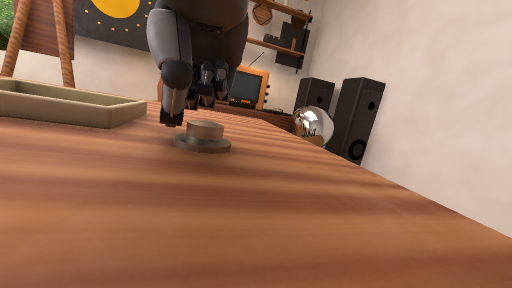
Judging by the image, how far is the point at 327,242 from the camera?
3.24 inches

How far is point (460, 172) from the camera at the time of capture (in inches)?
61.16

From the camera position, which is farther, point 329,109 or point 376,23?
point 329,109

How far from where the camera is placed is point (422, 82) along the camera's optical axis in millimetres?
1903

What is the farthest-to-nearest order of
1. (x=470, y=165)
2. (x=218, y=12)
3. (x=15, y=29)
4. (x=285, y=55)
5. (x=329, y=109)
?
(x=285, y=55) → (x=329, y=109) → (x=15, y=29) → (x=470, y=165) → (x=218, y=12)

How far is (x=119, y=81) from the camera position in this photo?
3.189m

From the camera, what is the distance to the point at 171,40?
0.131 metres

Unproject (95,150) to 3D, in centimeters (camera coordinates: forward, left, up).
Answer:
(13.1, 11.0, -0.4)

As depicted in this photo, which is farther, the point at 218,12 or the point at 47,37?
the point at 47,37

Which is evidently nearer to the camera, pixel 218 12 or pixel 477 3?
pixel 218 12

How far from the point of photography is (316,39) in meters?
3.872

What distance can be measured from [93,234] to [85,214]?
0.013 m

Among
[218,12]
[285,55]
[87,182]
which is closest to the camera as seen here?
[87,182]

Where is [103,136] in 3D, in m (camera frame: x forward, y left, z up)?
(0.162, 0.129, 0.006)

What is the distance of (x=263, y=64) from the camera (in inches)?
146.69

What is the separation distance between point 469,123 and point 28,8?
154.99 inches

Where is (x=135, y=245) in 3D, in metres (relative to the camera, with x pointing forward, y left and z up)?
(0.062, 0.039, -0.033)

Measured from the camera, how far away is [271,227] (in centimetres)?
8.5

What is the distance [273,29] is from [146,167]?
4130 millimetres

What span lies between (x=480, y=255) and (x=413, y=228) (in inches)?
1.06

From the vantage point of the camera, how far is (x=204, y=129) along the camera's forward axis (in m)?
0.175

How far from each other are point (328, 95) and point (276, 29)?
5.679 ft

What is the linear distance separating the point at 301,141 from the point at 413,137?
2181 millimetres
